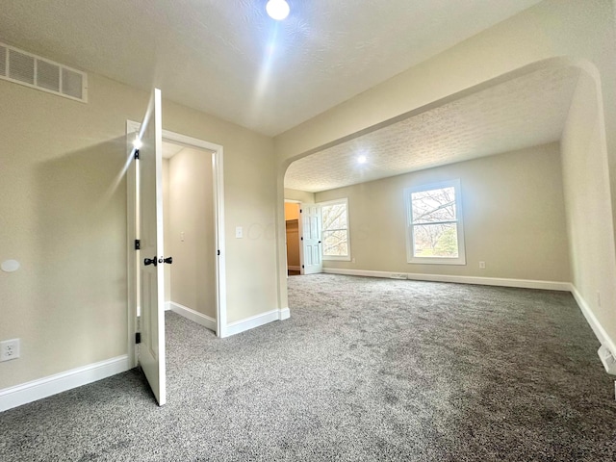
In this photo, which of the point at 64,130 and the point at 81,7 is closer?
the point at 81,7

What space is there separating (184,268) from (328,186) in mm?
4215

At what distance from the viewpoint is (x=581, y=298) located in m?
3.01

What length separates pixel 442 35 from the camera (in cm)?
162

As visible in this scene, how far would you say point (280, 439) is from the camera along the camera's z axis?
1.17 m

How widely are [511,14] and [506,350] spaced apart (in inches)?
92.3

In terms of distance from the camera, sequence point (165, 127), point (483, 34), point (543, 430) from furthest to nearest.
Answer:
point (165, 127) → point (483, 34) → point (543, 430)

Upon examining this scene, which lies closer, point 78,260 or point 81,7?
point 81,7

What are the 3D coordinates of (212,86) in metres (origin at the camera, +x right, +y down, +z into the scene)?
(-0.80, -1.22, 2.09)

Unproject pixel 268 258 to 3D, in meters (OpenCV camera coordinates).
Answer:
(-0.49, 0.33, 3.04)

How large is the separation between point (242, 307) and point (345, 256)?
170 inches

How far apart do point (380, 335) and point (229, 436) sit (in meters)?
1.63

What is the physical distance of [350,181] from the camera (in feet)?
19.9

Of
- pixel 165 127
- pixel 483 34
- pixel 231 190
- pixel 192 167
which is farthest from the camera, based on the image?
pixel 192 167

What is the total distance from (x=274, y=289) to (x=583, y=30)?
10.2ft

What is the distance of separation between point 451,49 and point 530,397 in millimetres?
2243

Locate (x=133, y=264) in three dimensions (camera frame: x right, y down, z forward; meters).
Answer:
(-1.40, 0.27, 2.00)

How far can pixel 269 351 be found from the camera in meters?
2.14

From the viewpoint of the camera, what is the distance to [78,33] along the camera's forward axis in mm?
1521

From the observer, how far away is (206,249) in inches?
116

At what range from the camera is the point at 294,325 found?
2.78 m

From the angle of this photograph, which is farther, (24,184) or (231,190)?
(231,190)

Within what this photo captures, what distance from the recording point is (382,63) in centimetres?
187
